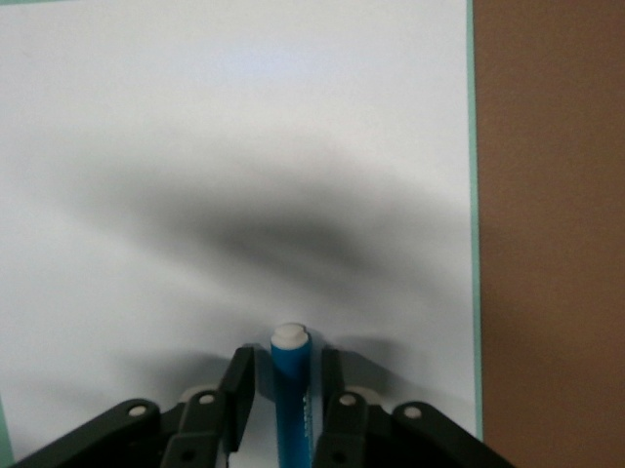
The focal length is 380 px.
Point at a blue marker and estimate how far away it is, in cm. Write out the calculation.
Location: (289, 340)
Endpoints: (275, 396), (309, 395)
Size in pixels = √((309 − 275)² + (396 − 395)²) = 34 px
Actual size ≈ 1.4 cm
Depth = focal length × actual size / size in pixels = 380 × 1.4 / 34 = 15.6 cm
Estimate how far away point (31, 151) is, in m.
0.151
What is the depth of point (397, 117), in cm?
14.9
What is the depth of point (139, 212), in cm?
15.4
